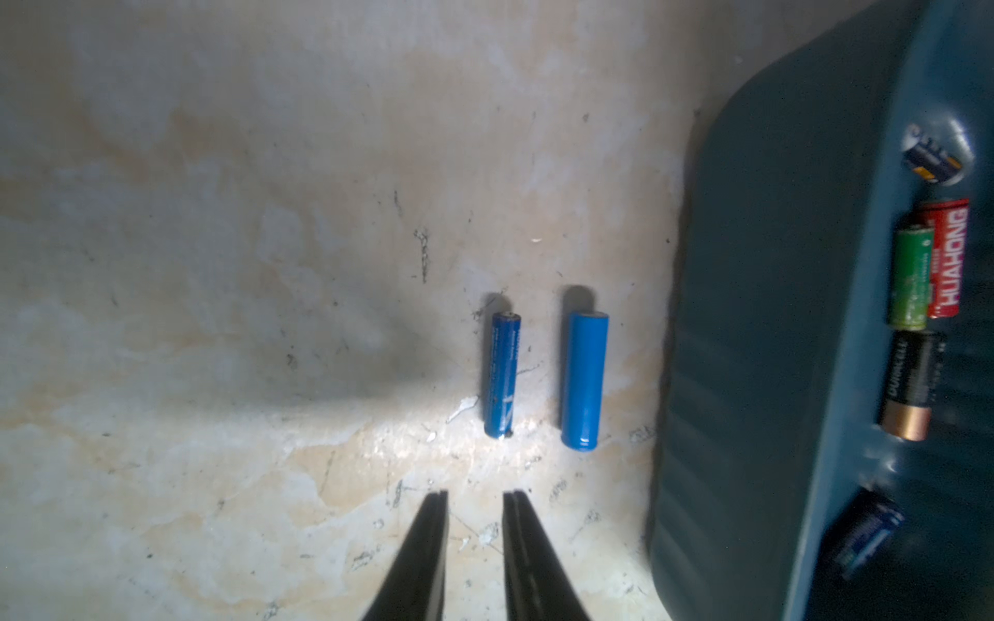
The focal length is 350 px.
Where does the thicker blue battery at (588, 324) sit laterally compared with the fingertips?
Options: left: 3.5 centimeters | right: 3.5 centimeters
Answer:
right: 3.5 centimeters
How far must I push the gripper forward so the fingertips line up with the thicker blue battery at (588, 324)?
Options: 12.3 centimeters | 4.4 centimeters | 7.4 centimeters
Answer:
4.4 centimeters
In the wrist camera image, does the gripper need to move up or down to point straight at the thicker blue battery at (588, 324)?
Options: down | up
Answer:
up
